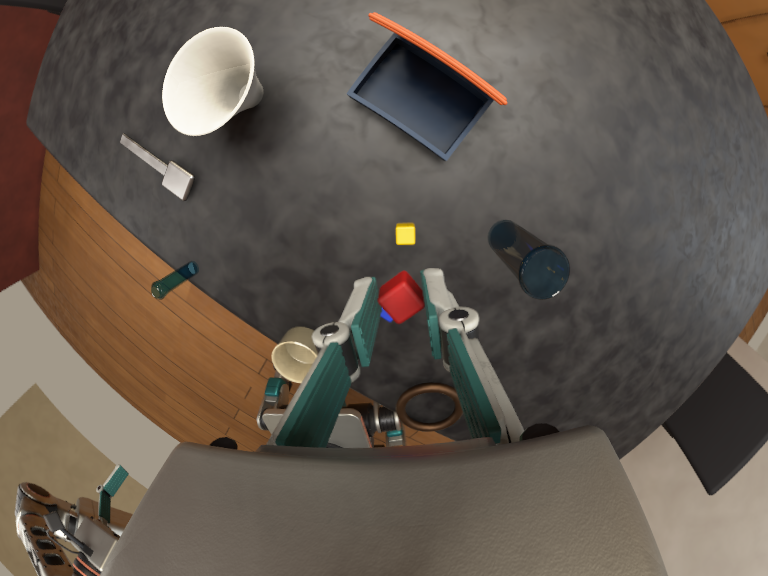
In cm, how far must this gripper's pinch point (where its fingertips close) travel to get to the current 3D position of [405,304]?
0.6

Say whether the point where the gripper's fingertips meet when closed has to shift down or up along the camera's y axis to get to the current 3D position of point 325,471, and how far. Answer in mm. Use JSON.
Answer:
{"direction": "down", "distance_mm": 24}

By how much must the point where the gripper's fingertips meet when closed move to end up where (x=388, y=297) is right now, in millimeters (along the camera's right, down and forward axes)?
(-6, -4, 4)

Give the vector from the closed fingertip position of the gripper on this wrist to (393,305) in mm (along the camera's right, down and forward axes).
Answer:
(-4, 1, 6)

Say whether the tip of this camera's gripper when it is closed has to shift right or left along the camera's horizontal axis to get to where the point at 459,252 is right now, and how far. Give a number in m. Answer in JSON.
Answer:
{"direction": "right", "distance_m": 0.083}

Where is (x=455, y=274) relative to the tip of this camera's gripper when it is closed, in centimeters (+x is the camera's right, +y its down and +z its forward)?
(8.0, -2.6, 20.0)

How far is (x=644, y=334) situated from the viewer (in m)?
0.386

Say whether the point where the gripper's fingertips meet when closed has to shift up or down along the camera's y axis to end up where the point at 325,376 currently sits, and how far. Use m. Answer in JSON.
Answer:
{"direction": "down", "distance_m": 0.023}

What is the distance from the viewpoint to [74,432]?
2457 millimetres

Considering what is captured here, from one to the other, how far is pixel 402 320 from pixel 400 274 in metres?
0.028

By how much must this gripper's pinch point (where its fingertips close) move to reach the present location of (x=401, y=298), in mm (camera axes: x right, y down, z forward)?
(1, -3, 4)

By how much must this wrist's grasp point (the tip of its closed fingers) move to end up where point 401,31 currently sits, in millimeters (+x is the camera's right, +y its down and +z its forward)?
(4, -206, 2)

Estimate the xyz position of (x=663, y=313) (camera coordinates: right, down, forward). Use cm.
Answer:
(48.5, 4.4, 36.7)

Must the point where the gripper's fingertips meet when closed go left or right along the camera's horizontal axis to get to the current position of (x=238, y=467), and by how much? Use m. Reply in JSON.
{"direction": "left", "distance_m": 0.038}

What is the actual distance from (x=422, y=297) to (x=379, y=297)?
2.6 cm

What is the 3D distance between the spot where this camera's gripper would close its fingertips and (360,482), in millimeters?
131

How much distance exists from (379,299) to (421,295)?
0.085ft

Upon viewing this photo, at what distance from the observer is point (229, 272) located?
394 mm

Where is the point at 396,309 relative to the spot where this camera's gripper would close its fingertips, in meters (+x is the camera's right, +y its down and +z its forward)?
(-0.002, 0.003, 0.007)

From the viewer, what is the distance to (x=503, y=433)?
71mm
